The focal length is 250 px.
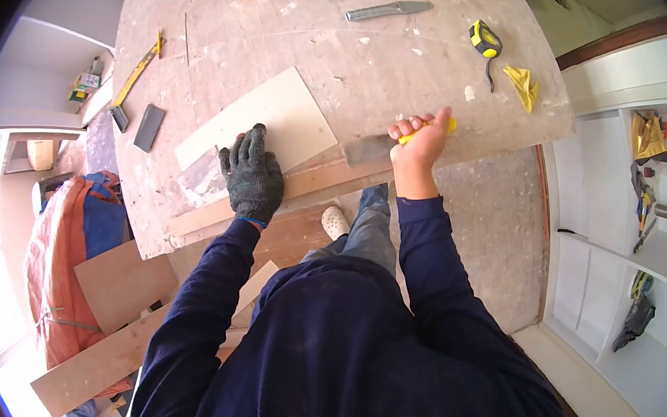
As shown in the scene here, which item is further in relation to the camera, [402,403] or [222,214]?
[222,214]

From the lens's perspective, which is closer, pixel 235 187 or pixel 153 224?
pixel 235 187

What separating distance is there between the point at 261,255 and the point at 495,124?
1234 millimetres

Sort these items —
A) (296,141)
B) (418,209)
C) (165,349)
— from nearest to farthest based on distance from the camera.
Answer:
1. (165,349)
2. (418,209)
3. (296,141)

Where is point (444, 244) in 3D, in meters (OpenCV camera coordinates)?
(0.167, 0.053, 0.352)

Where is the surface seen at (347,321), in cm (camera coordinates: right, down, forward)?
(1.5, 12.8, 26.6)

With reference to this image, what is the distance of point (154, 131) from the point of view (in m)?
0.471

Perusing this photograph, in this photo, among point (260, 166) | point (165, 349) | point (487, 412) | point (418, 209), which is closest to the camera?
point (487, 412)

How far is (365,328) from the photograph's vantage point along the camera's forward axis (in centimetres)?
25.4

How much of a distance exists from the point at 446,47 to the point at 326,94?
281 mm

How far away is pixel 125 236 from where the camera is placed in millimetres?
1134

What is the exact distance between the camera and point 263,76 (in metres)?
0.448

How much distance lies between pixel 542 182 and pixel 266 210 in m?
1.617

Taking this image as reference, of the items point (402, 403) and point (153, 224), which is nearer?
point (402, 403)

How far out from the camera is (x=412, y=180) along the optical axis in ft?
1.184

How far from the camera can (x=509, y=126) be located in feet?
1.412

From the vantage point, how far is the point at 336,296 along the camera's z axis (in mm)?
318

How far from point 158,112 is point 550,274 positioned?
2.068 meters

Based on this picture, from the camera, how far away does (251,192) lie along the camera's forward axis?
1.329ft

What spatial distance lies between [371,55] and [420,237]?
0.360m

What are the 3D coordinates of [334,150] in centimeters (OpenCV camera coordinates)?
(0.2, -10.7, 46.1)

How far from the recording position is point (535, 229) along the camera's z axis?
1.216 m

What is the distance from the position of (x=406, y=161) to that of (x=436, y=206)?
8.0 cm
